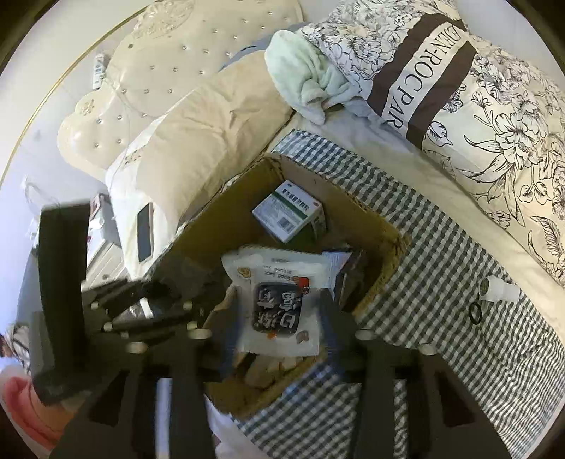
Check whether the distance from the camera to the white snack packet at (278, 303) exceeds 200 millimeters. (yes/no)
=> no
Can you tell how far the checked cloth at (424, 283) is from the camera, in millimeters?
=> 300 millimeters
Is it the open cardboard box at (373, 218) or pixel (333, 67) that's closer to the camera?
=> the open cardboard box at (373, 218)
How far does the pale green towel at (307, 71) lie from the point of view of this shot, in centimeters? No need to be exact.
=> 43 centimeters
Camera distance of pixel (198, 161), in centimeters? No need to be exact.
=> 42 centimeters
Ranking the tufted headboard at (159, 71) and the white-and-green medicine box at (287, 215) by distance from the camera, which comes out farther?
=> the tufted headboard
